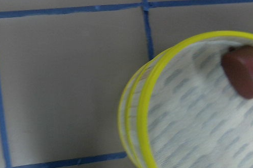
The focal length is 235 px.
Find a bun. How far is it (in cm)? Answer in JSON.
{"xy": [242, 72], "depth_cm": 33.1}
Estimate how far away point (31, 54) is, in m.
0.39
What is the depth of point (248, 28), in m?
0.40
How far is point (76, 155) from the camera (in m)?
0.39
